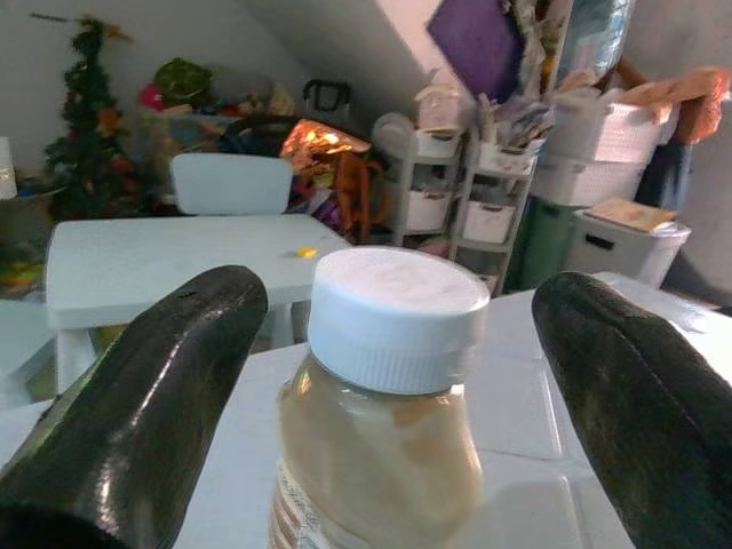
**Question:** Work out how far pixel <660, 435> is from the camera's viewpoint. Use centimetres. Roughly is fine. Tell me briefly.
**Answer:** The camera sees pixel <660, 435> at a depth of 6 centimetres.

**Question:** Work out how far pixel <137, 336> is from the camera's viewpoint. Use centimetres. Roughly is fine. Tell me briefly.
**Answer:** The camera sees pixel <137, 336> at a depth of 7 centimetres.

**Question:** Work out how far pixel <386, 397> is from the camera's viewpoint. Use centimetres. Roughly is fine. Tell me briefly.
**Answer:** The camera sees pixel <386, 397> at a depth of 8 centimetres.

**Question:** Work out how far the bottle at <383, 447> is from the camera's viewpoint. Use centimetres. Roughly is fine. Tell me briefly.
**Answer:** The camera sees the bottle at <383, 447> at a depth of 8 centimetres.

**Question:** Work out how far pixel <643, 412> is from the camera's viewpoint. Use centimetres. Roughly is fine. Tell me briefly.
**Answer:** The camera sees pixel <643, 412> at a depth of 7 centimetres.

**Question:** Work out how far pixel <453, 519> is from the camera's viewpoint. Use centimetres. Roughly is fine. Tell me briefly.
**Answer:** The camera sees pixel <453, 519> at a depth of 9 centimetres.

